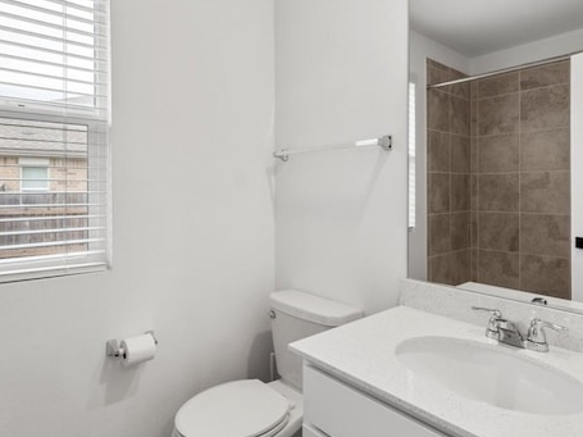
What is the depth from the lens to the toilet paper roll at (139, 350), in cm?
142.3
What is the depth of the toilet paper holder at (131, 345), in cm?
143.9
